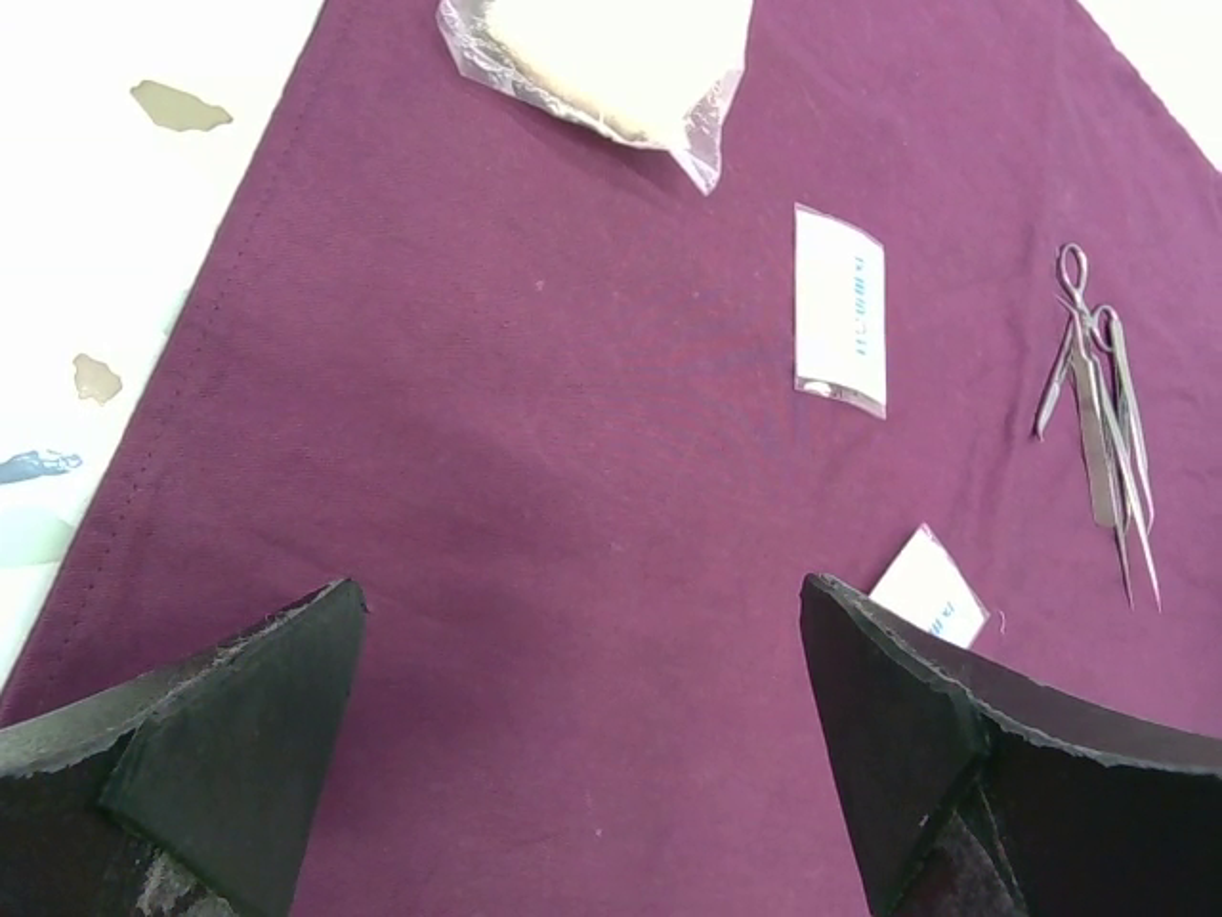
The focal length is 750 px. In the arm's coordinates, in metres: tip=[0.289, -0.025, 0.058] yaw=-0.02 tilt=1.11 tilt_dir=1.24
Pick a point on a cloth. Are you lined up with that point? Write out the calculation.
Cloth: pixel (478, 367)
Where the gripper would land, going straight down: (491, 590)
Error right in the picture ≈ -0.006 m
Error up in the picture ≈ 0.057 m
Picture right, in the arm's axes = (cos(yaw), sin(yaw)) = (cos(-0.02), sin(-0.02)) = (1.000, -0.020)
Picture up, in the arm's axes = (-sin(yaw), cos(yaw)) = (0.020, 1.000)
Move = error right * picture right + error up * picture up = -0.006 * (1.000, -0.020) + 0.057 * (0.020, 1.000) = (-0.005, 0.057) m
Goal = tip + move = (0.289, -0.025) + (-0.005, 0.057) = (0.284, 0.032) m
Length of the move = sqrt((-0.005)^2 + 0.057^2) = 0.057 m
Lined up (within 0.02 m)? 0.057 >= 0.02, so no
